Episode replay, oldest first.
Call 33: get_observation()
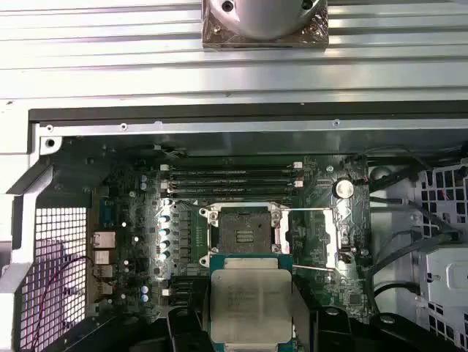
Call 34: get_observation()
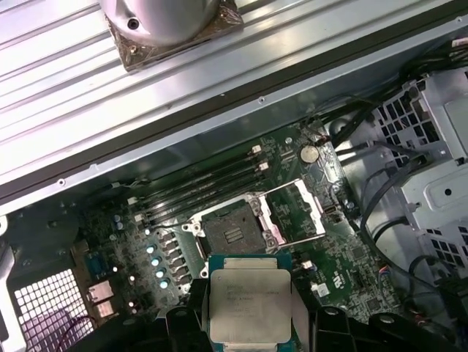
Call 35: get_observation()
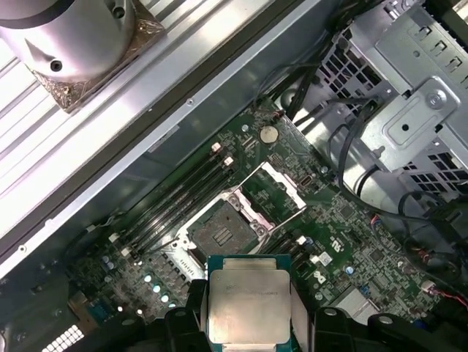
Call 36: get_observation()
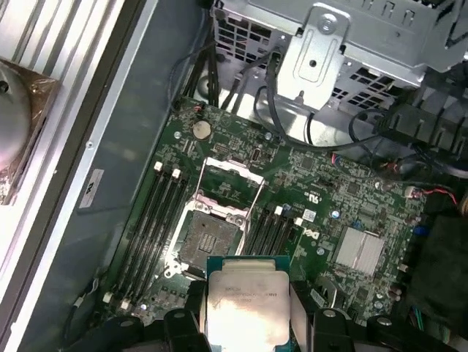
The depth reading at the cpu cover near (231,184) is 322 mm.
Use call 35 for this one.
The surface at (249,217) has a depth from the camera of 317 mm.
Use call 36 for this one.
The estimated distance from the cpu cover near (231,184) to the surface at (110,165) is 137 mm.
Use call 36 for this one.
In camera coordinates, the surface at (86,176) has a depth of 173 mm.
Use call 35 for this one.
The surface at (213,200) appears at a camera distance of 325 mm.
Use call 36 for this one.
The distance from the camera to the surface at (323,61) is 245 mm.
